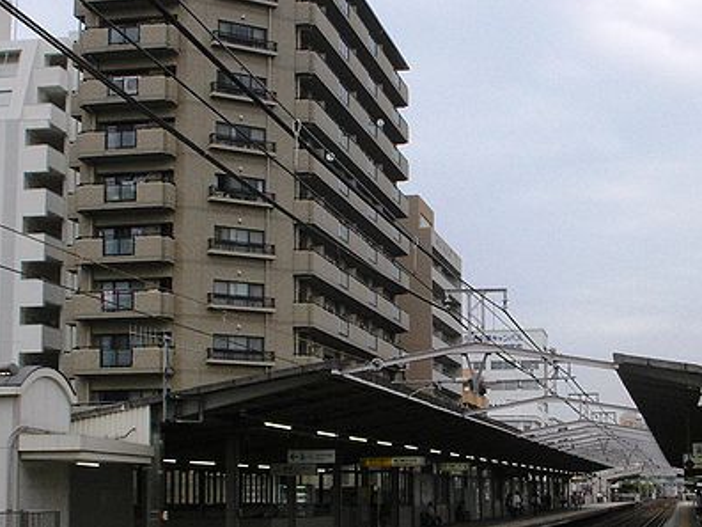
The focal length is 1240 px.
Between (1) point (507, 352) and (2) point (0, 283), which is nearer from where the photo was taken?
(1) point (507, 352)

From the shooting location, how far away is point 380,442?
134 feet

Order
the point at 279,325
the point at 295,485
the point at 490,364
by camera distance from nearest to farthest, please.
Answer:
1. the point at 295,485
2. the point at 279,325
3. the point at 490,364

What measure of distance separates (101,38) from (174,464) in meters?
24.3

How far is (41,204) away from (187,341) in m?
10.5

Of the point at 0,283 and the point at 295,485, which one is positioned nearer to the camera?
the point at 295,485

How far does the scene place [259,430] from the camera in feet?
106

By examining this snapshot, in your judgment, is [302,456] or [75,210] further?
[75,210]

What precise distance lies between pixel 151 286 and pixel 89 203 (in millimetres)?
4503

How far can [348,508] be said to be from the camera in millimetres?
45962

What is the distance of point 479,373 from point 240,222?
45.2ft

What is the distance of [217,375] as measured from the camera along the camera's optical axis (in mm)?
51590

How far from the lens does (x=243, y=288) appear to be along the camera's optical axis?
53328 millimetres

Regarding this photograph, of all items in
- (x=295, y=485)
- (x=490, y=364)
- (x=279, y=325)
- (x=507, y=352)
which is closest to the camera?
(x=507, y=352)

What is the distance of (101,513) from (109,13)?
99.4 feet

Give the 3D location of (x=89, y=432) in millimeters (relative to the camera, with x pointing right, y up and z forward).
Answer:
(-6079, -3932, 28945)

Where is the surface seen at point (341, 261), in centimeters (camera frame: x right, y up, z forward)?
(-46, 6, 6091)

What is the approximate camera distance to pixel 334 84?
59717mm

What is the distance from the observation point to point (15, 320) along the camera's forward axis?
55735 mm

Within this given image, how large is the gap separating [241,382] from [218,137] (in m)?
27.9

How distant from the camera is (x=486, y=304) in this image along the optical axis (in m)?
50.7

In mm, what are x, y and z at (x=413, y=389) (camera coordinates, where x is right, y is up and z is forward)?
(2371, -4746, 46366)

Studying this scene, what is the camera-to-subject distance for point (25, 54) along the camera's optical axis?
60.5 meters
